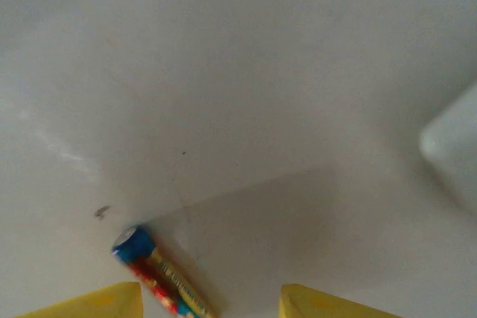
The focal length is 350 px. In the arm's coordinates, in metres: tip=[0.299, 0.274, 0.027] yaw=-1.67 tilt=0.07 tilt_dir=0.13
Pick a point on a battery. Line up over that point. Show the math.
Battery: pixel (169, 287)
Going straight down, the gripper lands at: (211, 276)
Gap right in the image: about -0.011 m
Gap up in the image: about 0.003 m
Image right, in the arm's axes = (cos(yaw), sin(yaw)) = (cos(-1.67), sin(-1.67)) = (-0.099, -0.995)
Image up, in the arm's axes = (-sin(yaw), cos(yaw)) = (0.995, -0.099)
Move = gap right * image right + gap up * image up = -0.011 * (-0.099, -0.995) + 0.003 * (0.995, -0.099) = (0.004, 0.011) m
Target = tip + move = (0.299, 0.274) + (0.004, 0.011) = (0.303, 0.285) m
Length of the move = sqrt(0.004^2 + 0.011^2) = 0.012 m
Lined up before moving (within 0.02 m)? 0.012 < 0.02, so yes
